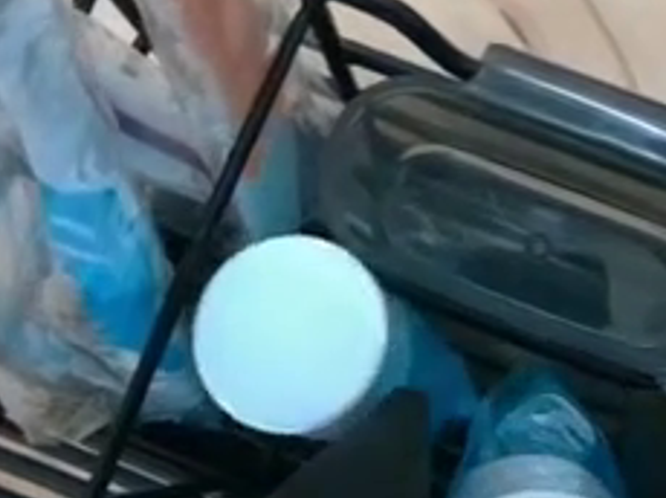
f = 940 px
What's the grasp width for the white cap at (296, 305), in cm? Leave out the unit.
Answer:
2.0
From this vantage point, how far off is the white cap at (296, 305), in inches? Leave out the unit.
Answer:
3.9
